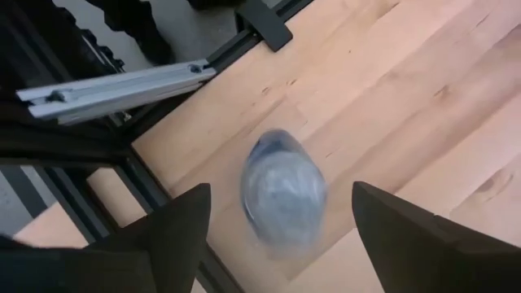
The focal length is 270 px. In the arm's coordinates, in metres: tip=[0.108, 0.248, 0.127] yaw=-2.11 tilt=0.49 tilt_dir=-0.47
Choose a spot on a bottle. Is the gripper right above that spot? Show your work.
Bottle: pixel (283, 194)
Going straight down, the gripper lands at: (277, 189)
Gap right in the picture: about 0.004 m
Gap up in the picture: about -0.003 m
Picture right, in the arm's axes = (cos(yaw), sin(yaw)) = (cos(-2.11), sin(-2.11)) = (-0.513, -0.858)
Picture up, in the arm's axes = (-sin(yaw), cos(yaw)) = (0.858, -0.513)
Move = gap right * picture right + gap up * picture up = 0.004 * (-0.513, -0.858) + (-0.003) * (0.858, -0.513) = (-0.005, -0.002) m
Goal = tip + move = (0.108, 0.248) + (-0.005, -0.002) = (0.103, 0.246) m
Length of the move = sqrt((-0.005)^2 + (-0.002)^2) = 0.005 m
Lined up (within 0.02 m)? 0.005 < 0.02, so yes
